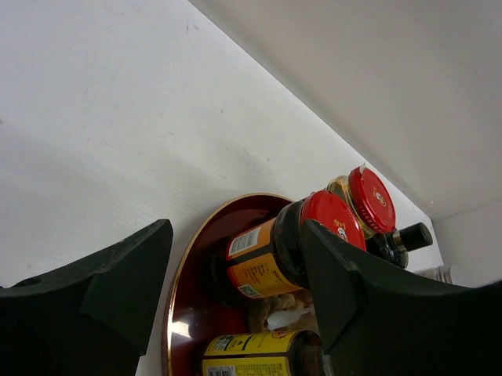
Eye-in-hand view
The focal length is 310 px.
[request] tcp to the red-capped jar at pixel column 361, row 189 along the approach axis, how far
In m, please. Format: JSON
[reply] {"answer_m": 0.086}
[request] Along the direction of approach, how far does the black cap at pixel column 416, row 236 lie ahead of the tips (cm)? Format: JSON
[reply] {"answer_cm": 7.7}
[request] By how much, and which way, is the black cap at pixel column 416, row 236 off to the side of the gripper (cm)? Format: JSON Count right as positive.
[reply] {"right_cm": 17.6}
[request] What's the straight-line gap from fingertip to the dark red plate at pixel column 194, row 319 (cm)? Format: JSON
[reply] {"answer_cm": 14.2}
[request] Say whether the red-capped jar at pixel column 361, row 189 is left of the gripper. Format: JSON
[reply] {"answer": false}
